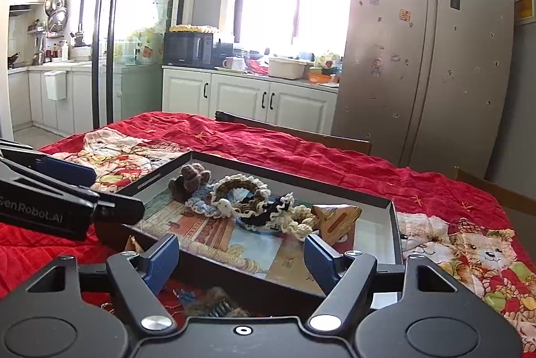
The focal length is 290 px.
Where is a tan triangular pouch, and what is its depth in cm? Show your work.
Location: (335, 221)
Edge pixels: (336, 204), (337, 243)
Size in pixels = √((337 - 336)² + (243 - 204)²) = 39 px
Actual size ≈ 4.5 cm
Distance from the camera = focal length × actual size / size in pixels = 290 × 4.5 / 39 = 33.5 cm
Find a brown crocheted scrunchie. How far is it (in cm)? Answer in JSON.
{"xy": [194, 177], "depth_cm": 36.1}
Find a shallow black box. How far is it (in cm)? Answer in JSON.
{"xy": [393, 231], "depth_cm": 31.2}
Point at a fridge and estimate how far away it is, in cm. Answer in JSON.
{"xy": [429, 61], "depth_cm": 109.8}
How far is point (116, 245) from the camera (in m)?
0.278
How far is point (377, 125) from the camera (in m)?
1.318
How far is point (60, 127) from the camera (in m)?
2.714
